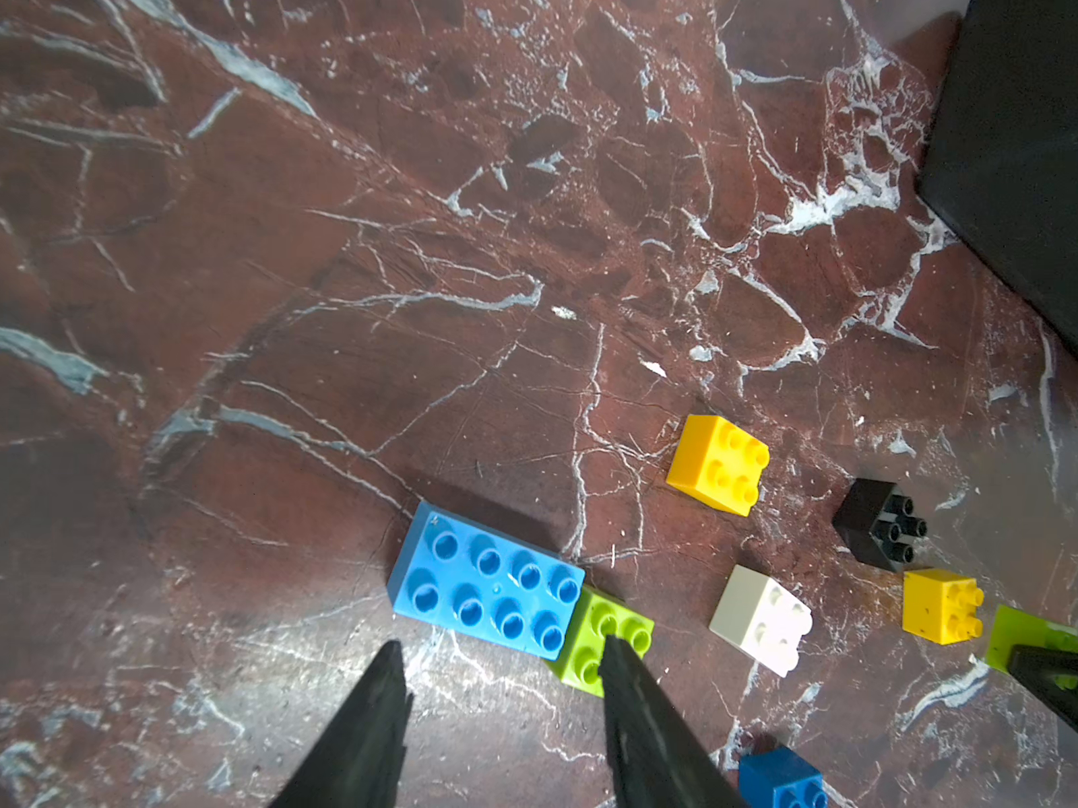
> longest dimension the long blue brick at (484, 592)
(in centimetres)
6.7 centimetres
